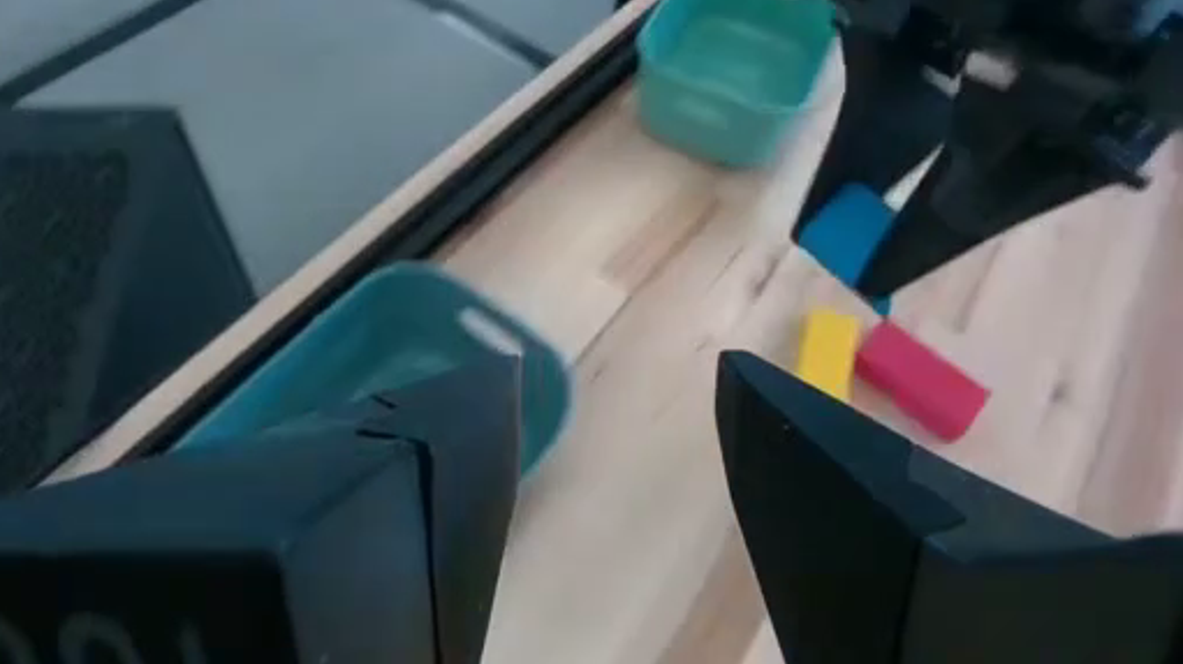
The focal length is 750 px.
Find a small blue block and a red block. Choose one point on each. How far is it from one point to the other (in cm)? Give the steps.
Small blue block: at (846, 230), depth ≈ 24.2 cm
Red block: at (927, 387), depth ≈ 36.2 cm
Gap in the image plane ≈ 11.4 cm
Depth gap = 36.2 − 24.2 = 12.0 cm
Total distance = √(gap in the image plane² + depth gap²) = √(11.4² + 12.0²) = 16.6 cm
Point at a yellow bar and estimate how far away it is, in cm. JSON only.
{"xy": [829, 334], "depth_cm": 37.4}
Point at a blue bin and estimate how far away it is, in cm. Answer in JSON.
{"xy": [737, 31], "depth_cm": 52.6}
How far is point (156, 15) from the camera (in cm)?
176.1
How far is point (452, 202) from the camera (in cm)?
40.1
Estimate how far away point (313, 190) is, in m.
1.488
